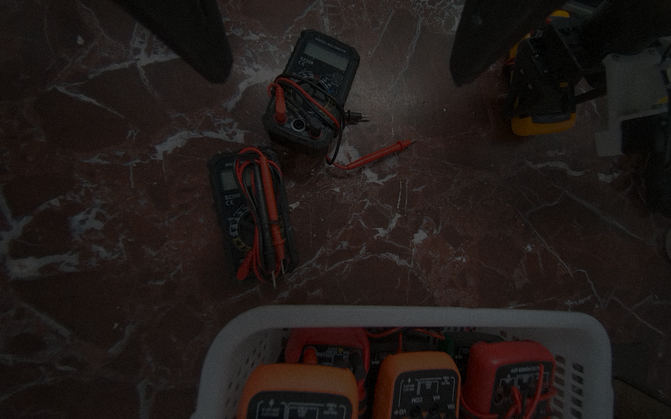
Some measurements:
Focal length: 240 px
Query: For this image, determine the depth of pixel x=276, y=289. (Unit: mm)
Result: 254 mm
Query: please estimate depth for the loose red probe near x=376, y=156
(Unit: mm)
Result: 272 mm
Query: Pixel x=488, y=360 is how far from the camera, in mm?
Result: 218 mm
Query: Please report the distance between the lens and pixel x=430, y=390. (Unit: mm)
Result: 205 mm
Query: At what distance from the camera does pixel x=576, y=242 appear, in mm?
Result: 355 mm
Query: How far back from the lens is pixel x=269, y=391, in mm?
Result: 144 mm
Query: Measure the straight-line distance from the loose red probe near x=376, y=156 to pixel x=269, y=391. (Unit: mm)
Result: 222 mm
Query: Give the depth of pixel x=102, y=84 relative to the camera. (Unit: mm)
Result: 223 mm
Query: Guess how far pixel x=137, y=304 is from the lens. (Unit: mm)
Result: 225 mm
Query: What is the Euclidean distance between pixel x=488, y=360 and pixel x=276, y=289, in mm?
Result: 215 mm
